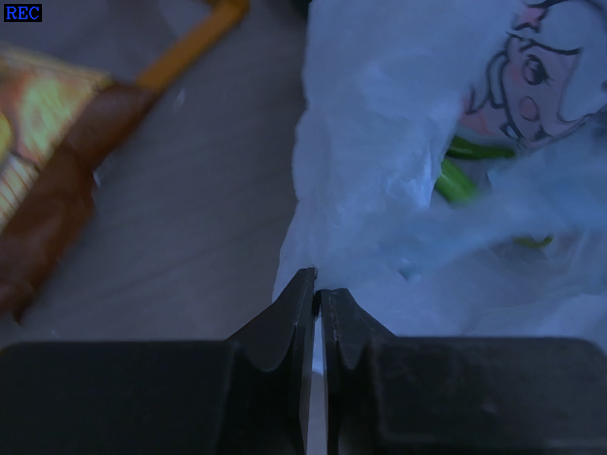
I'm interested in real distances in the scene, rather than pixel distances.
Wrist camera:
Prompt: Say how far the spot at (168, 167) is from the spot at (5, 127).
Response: approx 13 cm

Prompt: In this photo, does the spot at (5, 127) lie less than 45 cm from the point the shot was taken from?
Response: Yep

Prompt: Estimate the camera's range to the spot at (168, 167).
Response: The camera is 36 cm from the spot at (168, 167).

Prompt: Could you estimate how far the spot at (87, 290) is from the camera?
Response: 31 cm, roughly.

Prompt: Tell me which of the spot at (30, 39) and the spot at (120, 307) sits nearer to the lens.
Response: Going with the spot at (120, 307).

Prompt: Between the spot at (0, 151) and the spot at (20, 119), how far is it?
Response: Close to 2 cm.

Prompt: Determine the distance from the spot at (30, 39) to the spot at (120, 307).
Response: Around 25 cm, point to point.

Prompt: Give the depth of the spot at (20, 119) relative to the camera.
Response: It's roughly 25 cm from the lens.

